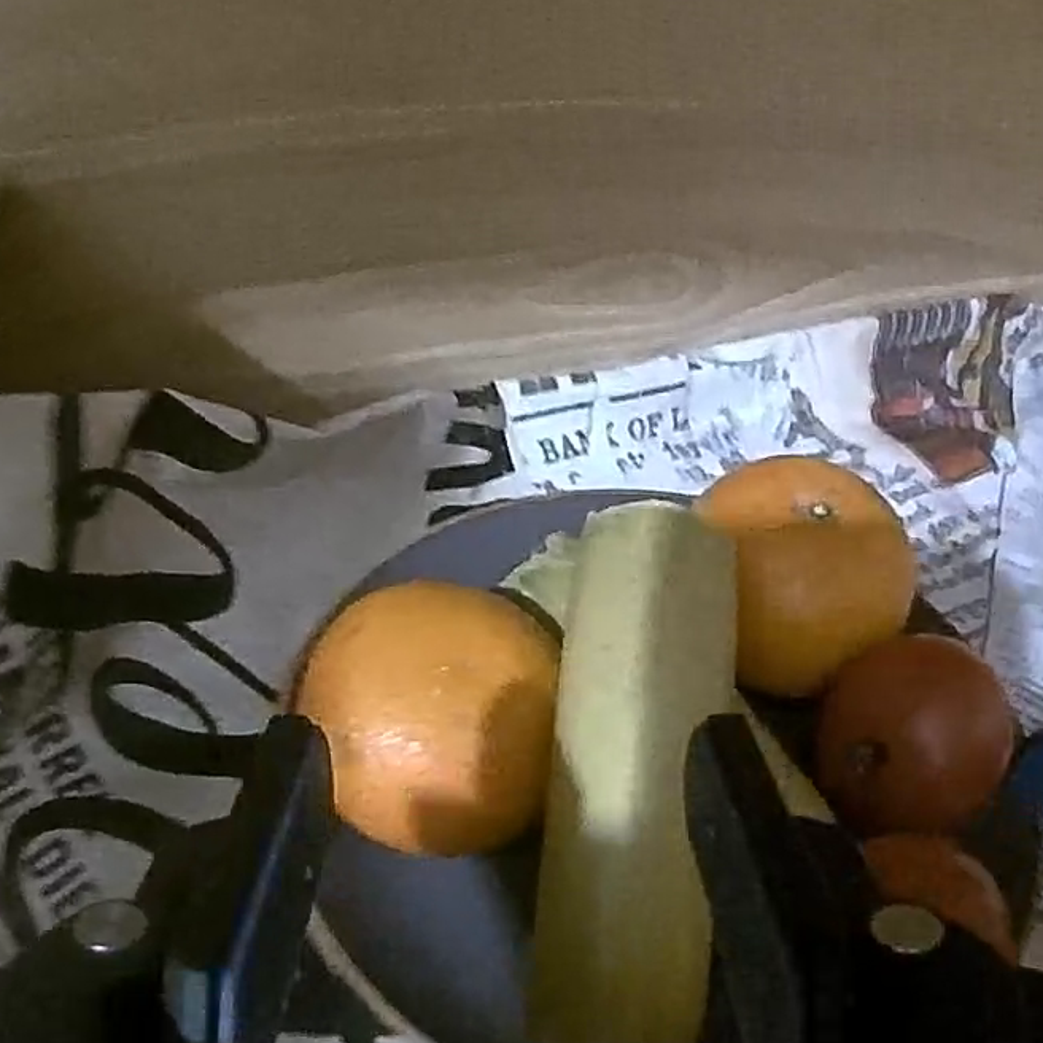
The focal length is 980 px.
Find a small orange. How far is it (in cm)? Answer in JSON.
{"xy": [426, 690], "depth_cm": 19.4}
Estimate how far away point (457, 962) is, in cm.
18.8
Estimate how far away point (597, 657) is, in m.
0.187
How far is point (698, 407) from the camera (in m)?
0.372
